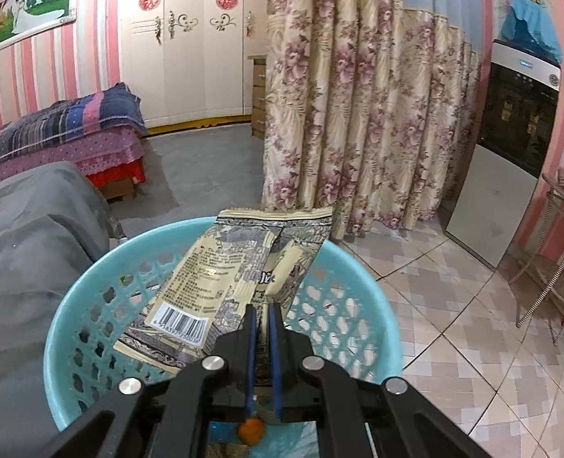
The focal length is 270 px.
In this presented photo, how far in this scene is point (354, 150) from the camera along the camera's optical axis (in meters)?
0.806

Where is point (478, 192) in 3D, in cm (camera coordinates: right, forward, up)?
(90.6, 99.2, 17.6)

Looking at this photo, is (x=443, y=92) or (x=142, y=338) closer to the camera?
(x=142, y=338)

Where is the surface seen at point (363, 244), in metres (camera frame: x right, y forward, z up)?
(0.340, 1.093, -0.062)

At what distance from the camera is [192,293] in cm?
14.3

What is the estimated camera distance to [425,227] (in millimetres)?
1249

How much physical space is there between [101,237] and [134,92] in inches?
91.66

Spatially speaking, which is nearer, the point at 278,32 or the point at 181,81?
the point at 278,32

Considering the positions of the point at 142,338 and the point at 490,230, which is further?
the point at 490,230

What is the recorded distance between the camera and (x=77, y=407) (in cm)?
10.4

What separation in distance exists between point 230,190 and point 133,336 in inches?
52.49

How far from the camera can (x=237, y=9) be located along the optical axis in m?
2.007

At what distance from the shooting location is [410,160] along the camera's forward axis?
3.025ft

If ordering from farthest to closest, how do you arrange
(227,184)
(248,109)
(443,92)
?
(248,109), (227,184), (443,92)

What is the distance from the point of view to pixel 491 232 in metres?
0.979

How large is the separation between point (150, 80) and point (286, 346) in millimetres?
2676

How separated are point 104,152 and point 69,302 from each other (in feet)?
3.789

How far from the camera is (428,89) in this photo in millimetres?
772

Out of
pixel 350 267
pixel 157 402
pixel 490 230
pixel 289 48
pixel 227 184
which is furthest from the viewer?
pixel 227 184

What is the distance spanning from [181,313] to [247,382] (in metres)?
0.075

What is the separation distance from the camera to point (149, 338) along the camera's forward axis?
0.122 m

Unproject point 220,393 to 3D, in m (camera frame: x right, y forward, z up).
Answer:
(-0.017, 0.066, -0.048)

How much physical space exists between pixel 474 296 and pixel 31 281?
1257mm
